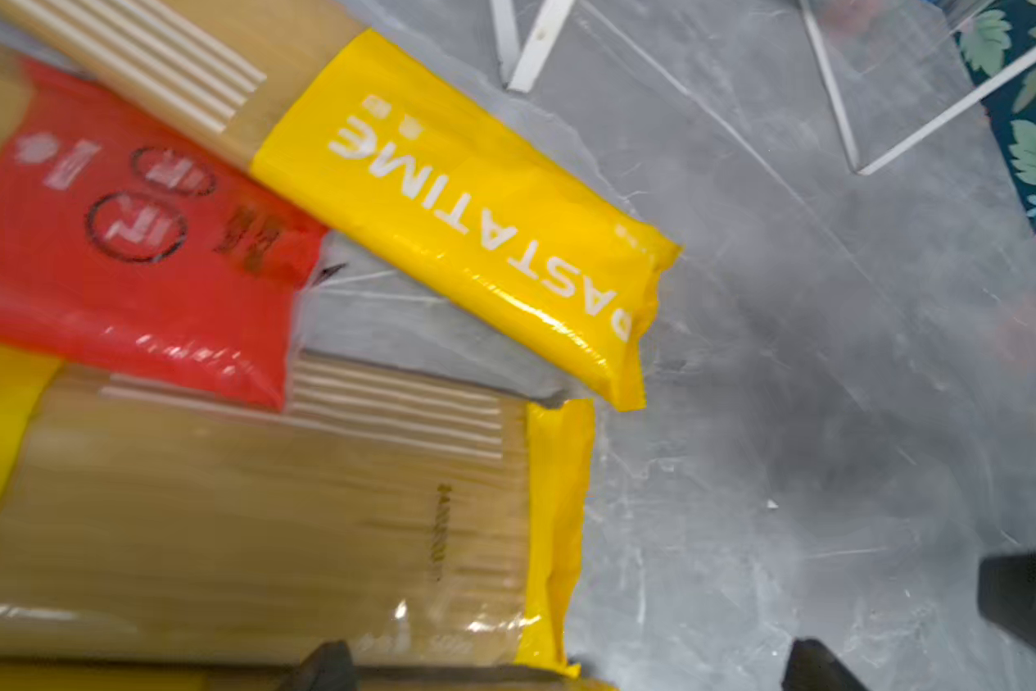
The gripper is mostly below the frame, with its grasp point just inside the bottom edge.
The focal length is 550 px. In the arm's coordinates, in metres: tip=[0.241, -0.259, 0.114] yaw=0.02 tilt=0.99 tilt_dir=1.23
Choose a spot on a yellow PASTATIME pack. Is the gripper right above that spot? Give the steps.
Yellow PASTATIME pack: at (469, 219)
Spot straight below the gripper: (438, 660)
Error right in the picture ≈ -0.006 m (measured parallel to the ground, though from here the point appears right of the landing spot)
Error up in the picture ≈ 0.136 m
Picture right, in the arm's axes = (cos(yaw), sin(yaw)) = (cos(0.02), sin(0.02)) = (1.000, 0.020)
Picture up, in the arm's axes = (-sin(yaw), cos(yaw)) = (-0.020, 1.000)
Move = error right × picture right + error up × picture up = -0.006 × (1.000, 0.020) + 0.136 × (-0.020, 1.000) = (-0.009, 0.136) m
New position = tip + move = (0.241, -0.259) + (-0.009, 0.136) = (0.232, -0.123) m
Distance to move = √((-0.009)² + 0.136²) = 0.136 m
Lined up (within 0.02 m)? 0.136 ≥ 0.02, so no
